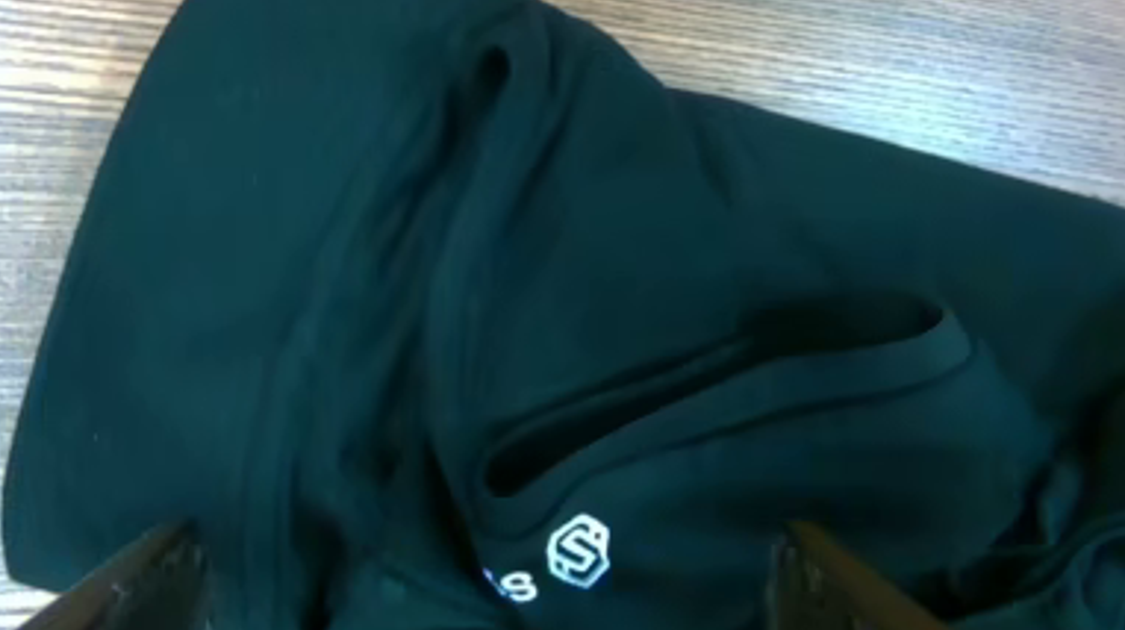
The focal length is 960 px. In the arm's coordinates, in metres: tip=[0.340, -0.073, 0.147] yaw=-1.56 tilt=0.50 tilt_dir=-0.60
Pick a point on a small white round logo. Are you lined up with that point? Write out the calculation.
Small white round logo: at (578, 551)
Going straight down, the gripper lands at: (317, 339)
Offset right in the image ≈ 0.062 m
Offset up in the image ≈ -0.054 m
Image right, in the arm's axes = (cos(yaw), sin(yaw)) = (cos(-1.56), sin(-1.56)) = (0.011, -1.000)
Image up, in the arm's axes = (-sin(yaw), cos(yaw)) = (1.000, 0.011)
Move = offset right * image right + offset up * image up = 0.062 * (0.011, -1.000) + (-0.054) * (1.000, 0.011) = (-0.053, -0.063) m
Target = tip + move = (0.340, -0.073) + (-0.053, -0.063) = (0.287, -0.136) m
Length of the move = sqrt((-0.053)^2 + (-0.063)^2) = 0.082 m
Lined up (within 0.02 m)? 0.082 >= 0.02, so no
